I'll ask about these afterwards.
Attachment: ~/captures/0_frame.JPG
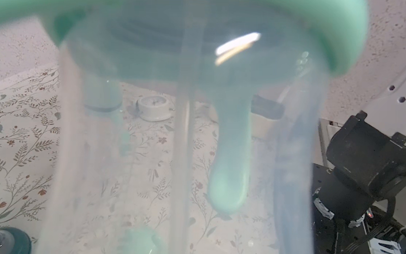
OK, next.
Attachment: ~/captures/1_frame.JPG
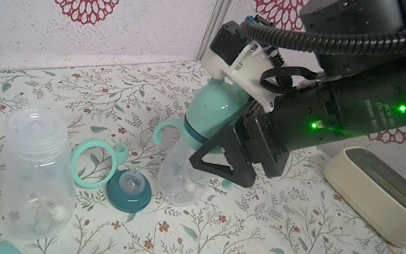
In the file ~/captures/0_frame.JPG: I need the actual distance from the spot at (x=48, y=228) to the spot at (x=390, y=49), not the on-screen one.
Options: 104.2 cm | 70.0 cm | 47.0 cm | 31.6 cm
70.0 cm
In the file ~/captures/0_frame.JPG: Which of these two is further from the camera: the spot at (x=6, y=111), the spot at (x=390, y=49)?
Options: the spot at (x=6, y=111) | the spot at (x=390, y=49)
the spot at (x=390, y=49)
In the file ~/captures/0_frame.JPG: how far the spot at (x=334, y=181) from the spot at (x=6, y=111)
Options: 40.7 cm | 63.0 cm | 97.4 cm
63.0 cm
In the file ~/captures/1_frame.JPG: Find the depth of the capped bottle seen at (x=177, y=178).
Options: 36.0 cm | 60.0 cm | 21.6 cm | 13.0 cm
36.0 cm
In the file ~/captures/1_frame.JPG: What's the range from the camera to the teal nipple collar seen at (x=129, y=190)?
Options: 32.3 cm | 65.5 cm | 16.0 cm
32.3 cm
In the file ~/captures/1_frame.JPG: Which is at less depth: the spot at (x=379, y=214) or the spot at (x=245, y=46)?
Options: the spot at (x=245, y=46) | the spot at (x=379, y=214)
the spot at (x=245, y=46)
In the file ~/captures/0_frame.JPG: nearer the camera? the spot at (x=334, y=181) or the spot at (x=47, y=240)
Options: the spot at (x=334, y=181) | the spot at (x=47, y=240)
the spot at (x=47, y=240)
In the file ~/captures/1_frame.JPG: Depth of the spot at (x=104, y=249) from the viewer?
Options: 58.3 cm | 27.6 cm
27.6 cm
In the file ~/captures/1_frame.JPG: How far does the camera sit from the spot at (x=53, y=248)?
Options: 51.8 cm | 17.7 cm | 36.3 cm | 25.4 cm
25.4 cm
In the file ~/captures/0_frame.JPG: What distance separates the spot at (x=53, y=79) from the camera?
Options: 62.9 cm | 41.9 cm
62.9 cm
